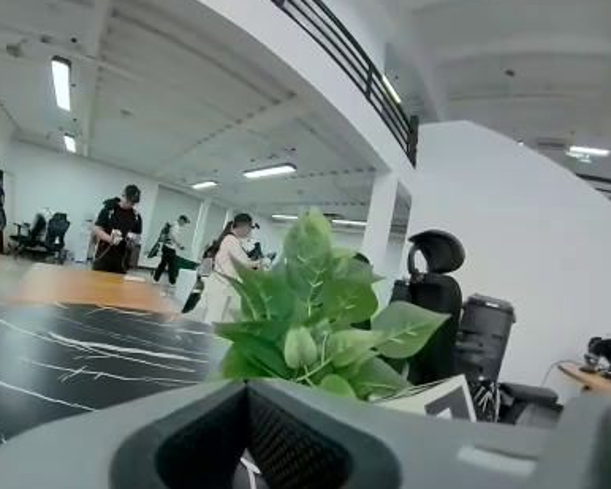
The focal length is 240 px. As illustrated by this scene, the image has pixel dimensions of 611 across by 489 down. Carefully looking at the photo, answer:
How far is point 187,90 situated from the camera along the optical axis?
2.31 metres

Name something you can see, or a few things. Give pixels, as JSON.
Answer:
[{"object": "plant", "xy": [317, 325]}]

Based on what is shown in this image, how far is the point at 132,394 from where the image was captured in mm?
239

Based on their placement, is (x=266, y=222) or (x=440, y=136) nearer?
(x=440, y=136)

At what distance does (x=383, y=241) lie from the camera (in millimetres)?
3120

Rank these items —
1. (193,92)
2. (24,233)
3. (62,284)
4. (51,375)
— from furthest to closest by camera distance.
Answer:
(24,233) > (193,92) > (62,284) > (51,375)

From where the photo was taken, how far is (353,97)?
2.29 m

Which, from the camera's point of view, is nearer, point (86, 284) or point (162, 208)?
point (86, 284)

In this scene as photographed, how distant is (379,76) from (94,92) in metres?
3.82

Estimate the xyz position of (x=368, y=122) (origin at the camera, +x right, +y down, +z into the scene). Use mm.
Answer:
(712, -1316, 2531)

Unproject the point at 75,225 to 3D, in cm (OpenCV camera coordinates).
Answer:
(-473.1, -52.6, 354.8)

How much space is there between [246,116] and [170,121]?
1.28 metres

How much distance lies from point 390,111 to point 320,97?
2.19 meters

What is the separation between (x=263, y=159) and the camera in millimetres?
4102

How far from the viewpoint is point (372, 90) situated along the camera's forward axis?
9.642ft

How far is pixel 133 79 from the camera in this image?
2.02 meters

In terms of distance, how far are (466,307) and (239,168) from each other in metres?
4.42

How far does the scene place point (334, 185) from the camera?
15.091 ft
